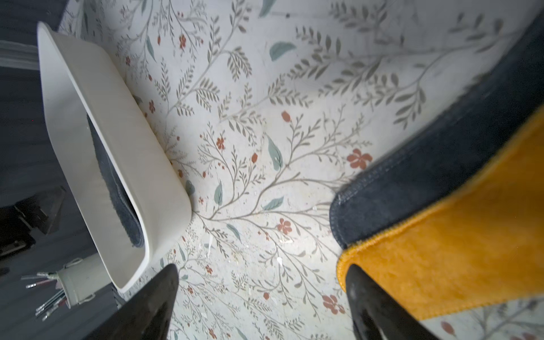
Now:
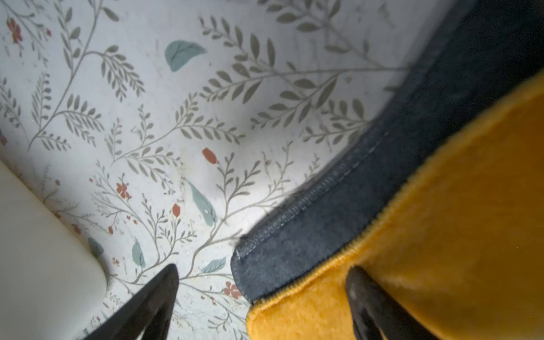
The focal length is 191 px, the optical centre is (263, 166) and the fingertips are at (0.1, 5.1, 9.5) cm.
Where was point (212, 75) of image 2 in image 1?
[297, 62]
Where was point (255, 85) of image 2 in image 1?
[324, 67]
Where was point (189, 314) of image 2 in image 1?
[245, 249]
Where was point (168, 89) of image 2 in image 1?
[267, 72]
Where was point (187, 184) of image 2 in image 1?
[266, 137]
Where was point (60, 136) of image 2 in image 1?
[189, 106]
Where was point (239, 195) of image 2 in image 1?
[302, 145]
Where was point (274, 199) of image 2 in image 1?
[328, 148]
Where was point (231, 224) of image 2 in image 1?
[292, 168]
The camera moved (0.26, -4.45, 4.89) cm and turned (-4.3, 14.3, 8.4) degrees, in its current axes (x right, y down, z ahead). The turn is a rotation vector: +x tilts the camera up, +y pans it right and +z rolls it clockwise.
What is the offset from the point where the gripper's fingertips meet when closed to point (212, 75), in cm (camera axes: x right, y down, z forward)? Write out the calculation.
In image 1: (297, 62)
Lens distortion: small, but non-square pixels can throw off triangulation
Depth by eye ≈ 8.9 cm
Right of the camera ≈ -2.4 cm
Down from the camera ≈ -4.0 cm
Offset = (right, down, depth) - fingertips = (-2.4, -4.0, 8.9) - (0.1, 5.1, 9.5) = (-2.5, -9.1, -0.6) cm
Between the fingers? no
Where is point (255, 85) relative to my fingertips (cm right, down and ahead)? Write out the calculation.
In image 1: (324, 67)
Lens distortion: small, but non-square pixels can throw off triangulation
Depth by eye ≈ 8.4 cm
Right of the camera ≈ -0.4 cm
Down from the camera ≈ -3.3 cm
Offset = (right, down, depth) - fingertips = (-0.4, -3.3, 8.4) - (0.1, 5.1, 9.5) = (-0.5, -8.4, -1.1) cm
Between the fingers? no
